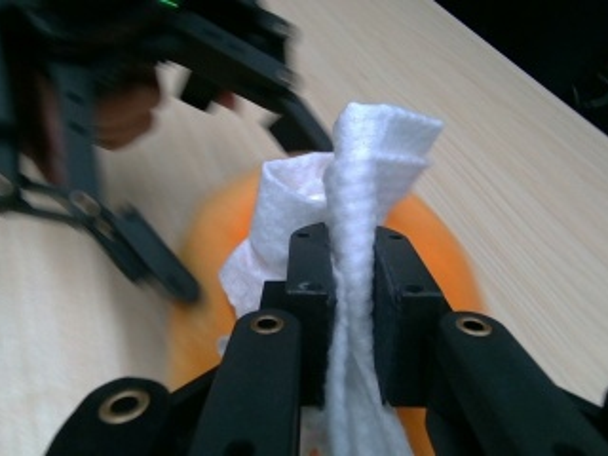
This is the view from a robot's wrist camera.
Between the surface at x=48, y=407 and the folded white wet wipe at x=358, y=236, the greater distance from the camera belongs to the surface at x=48, y=407.
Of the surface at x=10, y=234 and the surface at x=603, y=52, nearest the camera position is the surface at x=10, y=234.
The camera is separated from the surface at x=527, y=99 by 48 centimeters.
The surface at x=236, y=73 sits 16 centimeters from the camera.
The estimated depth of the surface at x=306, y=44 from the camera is 44 centimeters.
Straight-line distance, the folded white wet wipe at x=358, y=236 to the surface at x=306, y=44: 40 centimeters.
